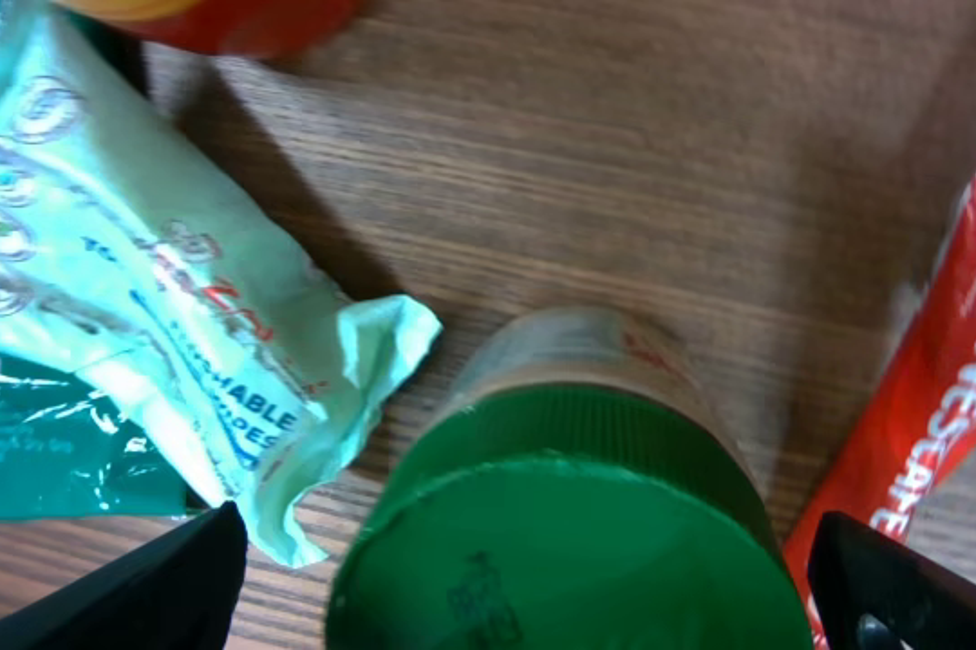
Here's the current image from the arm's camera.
Pulled directly away from the camera, would the pale green packet near (x=156, y=307) lead the way ahead of the green lid near (x=570, y=544)?
A) yes
B) no
A
If I tell someone to run a cable straight from the camera to one object, which needs less cable, the green lid near (x=570, y=544) or the pale green packet near (x=156, y=307)?
A) the green lid
B) the pale green packet
A
If objects are stored in an array ordered by image column, with index 0 at the left, which gets index 0: the pale green packet near (x=156, y=307) or the green lid near (x=570, y=544)?
A) the pale green packet
B) the green lid
A
